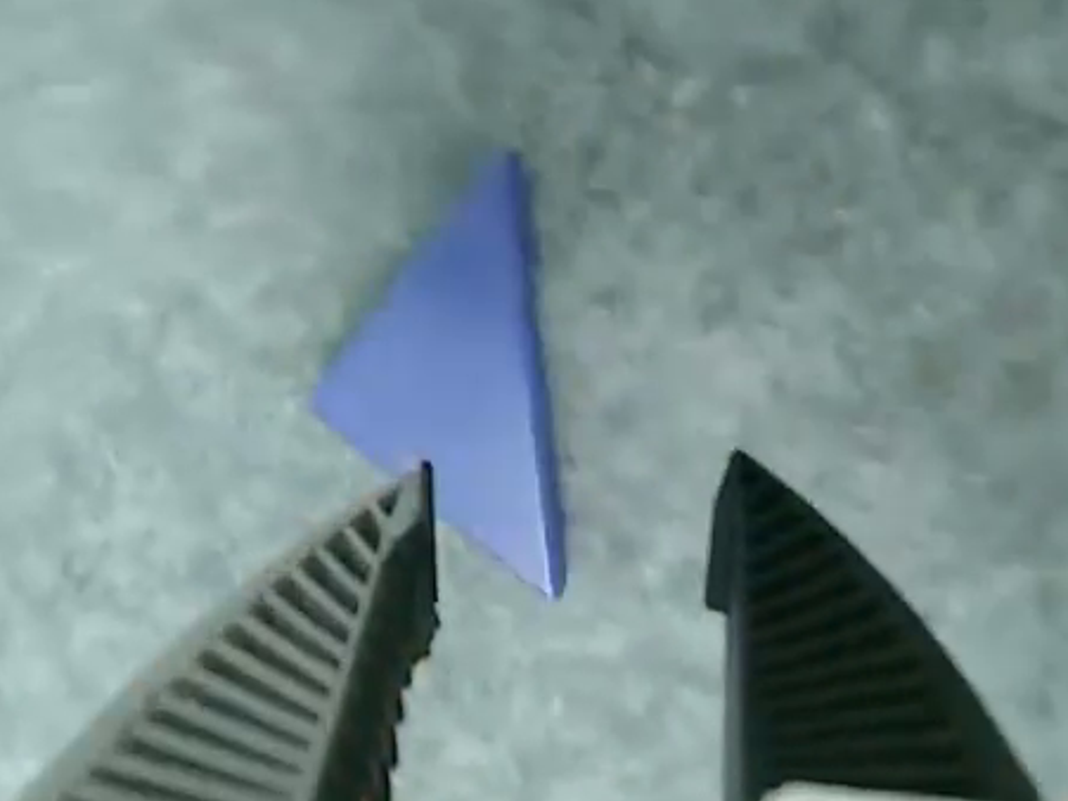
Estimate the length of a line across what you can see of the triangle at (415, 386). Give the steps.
True size ≈ 3.5 cm
Endpoints: (312, 397), (545, 373)
Apparent size = sqrt((545 - 312)^2 + (397 - 373)^2) = 234 px
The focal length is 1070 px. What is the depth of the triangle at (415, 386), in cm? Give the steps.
Distance = focal length * true size / apparent size = 1070 * 3.5 / 234 = 16.0 cm
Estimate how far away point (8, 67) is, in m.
0.16
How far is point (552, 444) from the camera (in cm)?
15.9
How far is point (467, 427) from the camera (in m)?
0.15
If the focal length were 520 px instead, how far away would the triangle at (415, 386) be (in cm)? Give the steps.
Distance = focal length * true size / apparent size = 520 * 3.5 / 234 = 7.8 cm
